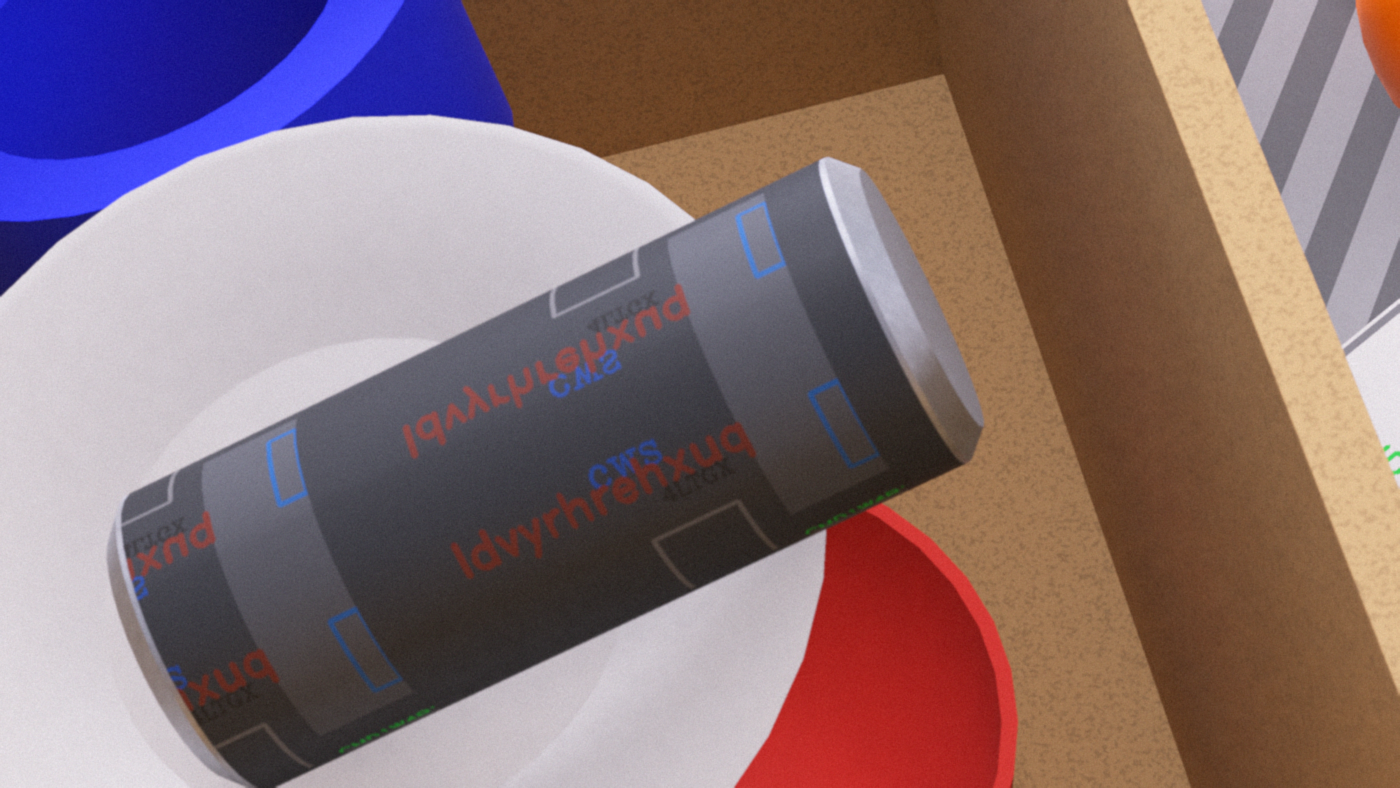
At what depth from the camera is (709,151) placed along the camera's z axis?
0.96 m

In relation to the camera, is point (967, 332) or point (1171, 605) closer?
point (1171, 605)

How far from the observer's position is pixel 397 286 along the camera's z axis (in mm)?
743

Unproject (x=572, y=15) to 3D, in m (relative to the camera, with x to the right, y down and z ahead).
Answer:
(-0.028, -0.082, 0.928)

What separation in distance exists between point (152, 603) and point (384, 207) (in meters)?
0.10

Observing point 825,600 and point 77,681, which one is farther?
point 825,600

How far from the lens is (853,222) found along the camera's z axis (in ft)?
2.15

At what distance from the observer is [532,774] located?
70.1 cm

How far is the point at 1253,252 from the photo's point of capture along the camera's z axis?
0.64m

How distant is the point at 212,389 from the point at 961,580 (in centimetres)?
15.2

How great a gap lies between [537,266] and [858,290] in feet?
0.33

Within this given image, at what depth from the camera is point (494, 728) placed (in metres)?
0.71

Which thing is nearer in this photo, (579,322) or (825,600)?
(579,322)

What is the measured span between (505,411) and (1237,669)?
0.15 metres

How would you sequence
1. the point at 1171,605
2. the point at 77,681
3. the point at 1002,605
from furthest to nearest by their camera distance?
the point at 1002,605 → the point at 1171,605 → the point at 77,681

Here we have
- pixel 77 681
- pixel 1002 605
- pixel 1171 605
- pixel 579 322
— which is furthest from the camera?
pixel 1002 605

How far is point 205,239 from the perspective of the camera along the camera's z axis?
0.74 m

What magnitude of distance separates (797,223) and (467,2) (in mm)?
275

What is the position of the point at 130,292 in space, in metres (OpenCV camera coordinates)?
(-0.099, -0.018, 0.744)

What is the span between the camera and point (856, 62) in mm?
958

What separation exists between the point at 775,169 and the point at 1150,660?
162 millimetres

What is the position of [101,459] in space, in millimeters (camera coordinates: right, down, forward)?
(-103, 11, 738)

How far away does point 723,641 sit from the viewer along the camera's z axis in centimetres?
69.6
